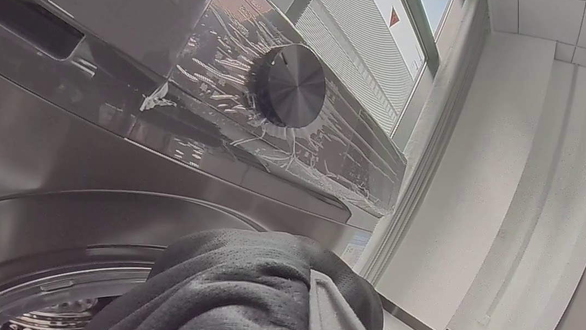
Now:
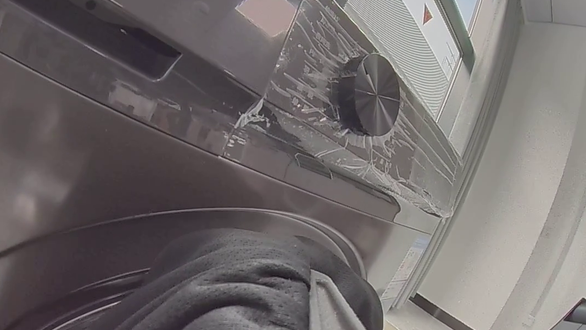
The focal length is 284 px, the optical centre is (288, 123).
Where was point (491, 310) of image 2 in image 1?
[447, 309]
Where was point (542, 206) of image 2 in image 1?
[498, 209]
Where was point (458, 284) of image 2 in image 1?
[415, 282]
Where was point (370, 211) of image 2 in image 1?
[299, 205]
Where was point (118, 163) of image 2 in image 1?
[26, 139]
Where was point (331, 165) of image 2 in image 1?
[250, 155]
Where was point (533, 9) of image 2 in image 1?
[501, 20]
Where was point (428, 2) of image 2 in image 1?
[396, 4]
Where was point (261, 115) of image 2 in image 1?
[168, 99]
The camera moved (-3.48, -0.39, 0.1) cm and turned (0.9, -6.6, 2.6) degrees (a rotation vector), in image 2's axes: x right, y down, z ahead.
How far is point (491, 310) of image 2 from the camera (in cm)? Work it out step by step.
In image 1: (447, 309)
Lens distortion: too large to triangulate
Depth ~ 156.1 cm
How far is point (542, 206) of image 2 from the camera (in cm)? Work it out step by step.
In image 1: (498, 209)
Lens distortion: too large to triangulate
Depth ~ 160.7 cm
